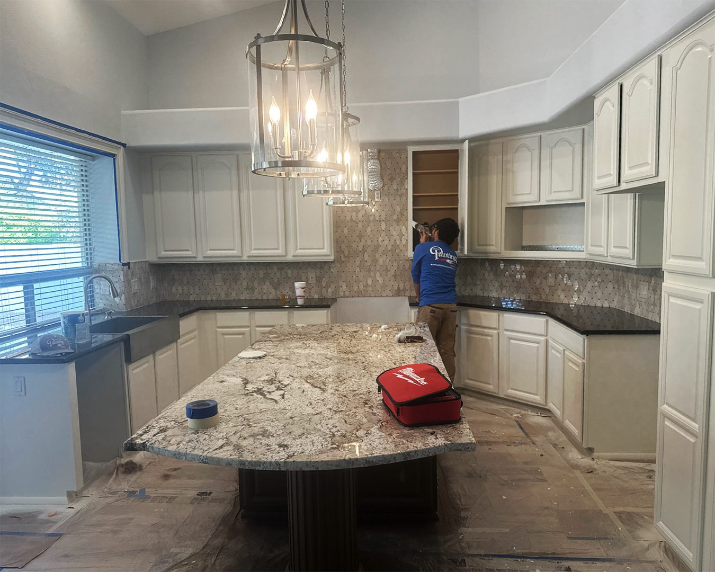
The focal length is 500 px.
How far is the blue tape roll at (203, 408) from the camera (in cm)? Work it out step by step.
Endpoints: (185, 410), (218, 408)
Actual size ≈ 11.4 cm
Size in the image = √((218 − 185)² + (410 − 408)²) = 33 px
Distance = focal length × actual size / size in the image = 500 × 11.4 / 33 = 172.7 cm
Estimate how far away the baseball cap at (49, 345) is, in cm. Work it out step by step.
Endpoints: (30, 348), (69, 344)
Actual size ≈ 22.6 cm
Size in the image = √((69 − 30)² + (348 − 344)²) = 39 px
Distance = focal length × actual size / size in the image = 500 × 22.6 / 39 = 289.7 cm
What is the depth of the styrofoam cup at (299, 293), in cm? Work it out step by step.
Endpoints: (300, 281), (300, 305)
Actual size ≈ 23.1 cm
Size in the image = 305 − 281 = 24 px
Distance = focal length × actual size / size in the image = 500 × 23.1 / 24 = 481.2 cm
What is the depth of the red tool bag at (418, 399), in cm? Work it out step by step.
Endpoints: (381, 396), (460, 396)
Actual size ≈ 27.1 cm
Size in the image = 460 − 381 = 79 px
Distance = focal length × actual size / size in the image = 500 × 27.1 / 79 = 171.5 cm
